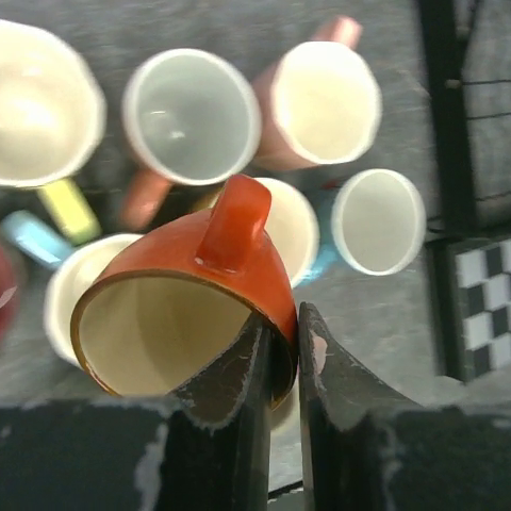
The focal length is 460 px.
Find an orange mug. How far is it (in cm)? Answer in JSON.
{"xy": [160, 314], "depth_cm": 15.2}
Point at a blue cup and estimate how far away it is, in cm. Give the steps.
Position in the image: (26, 229)
Edge pixels: (8, 216), (63, 261)
Apparent size = sqrt((63 - 8)**2 + (261 - 216)**2) = 71 px
Real size ~ 3.8 cm
Depth = focal length * real size / apparent size = 460 * 3.8 / 71 = 24.6 cm
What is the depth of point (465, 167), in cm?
44.2
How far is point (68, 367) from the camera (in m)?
0.351
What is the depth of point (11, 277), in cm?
23.1
